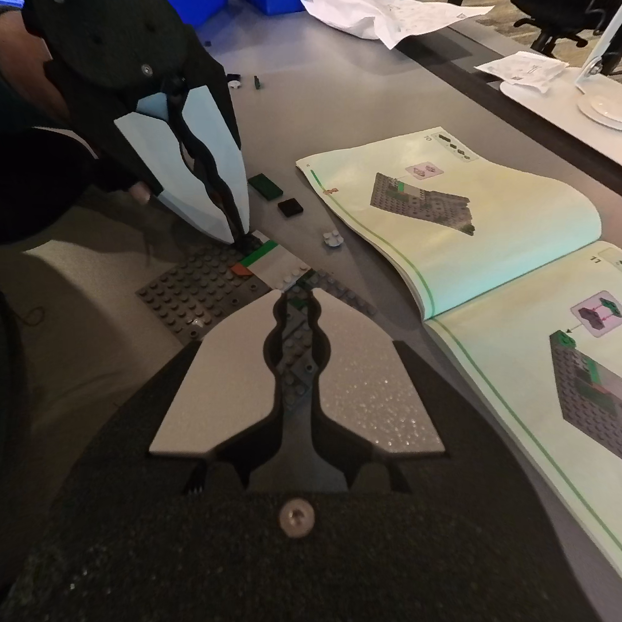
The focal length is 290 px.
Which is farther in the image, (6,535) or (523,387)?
(523,387)

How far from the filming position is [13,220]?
0.209 metres

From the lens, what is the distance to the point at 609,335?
0.654 feet

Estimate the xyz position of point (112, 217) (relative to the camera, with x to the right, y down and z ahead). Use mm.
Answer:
(-162, -76, 229)

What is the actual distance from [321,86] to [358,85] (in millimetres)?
47

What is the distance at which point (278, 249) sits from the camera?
0.216 m

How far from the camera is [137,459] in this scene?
60 mm

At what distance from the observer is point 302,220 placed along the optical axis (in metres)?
0.242

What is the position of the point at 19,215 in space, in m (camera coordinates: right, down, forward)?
(-0.221, -0.073, 0.211)

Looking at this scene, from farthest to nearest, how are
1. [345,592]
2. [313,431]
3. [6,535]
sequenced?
1. [6,535]
2. [313,431]
3. [345,592]

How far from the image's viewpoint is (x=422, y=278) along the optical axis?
0.192 m

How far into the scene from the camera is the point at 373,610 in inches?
1.59

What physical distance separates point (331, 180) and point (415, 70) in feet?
0.900

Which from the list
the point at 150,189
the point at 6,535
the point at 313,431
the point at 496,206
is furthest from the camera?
the point at 496,206

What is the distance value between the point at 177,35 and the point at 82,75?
0.200 ft

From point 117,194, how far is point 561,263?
0.359m

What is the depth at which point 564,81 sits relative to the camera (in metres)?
0.399

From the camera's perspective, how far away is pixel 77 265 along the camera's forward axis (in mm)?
203

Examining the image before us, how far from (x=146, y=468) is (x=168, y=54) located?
0.215 meters

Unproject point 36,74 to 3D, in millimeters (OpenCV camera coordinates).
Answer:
(-165, -142, 167)

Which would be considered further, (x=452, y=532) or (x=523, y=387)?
(x=523, y=387)

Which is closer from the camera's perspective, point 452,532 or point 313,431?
point 452,532

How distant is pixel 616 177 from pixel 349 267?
29.3cm
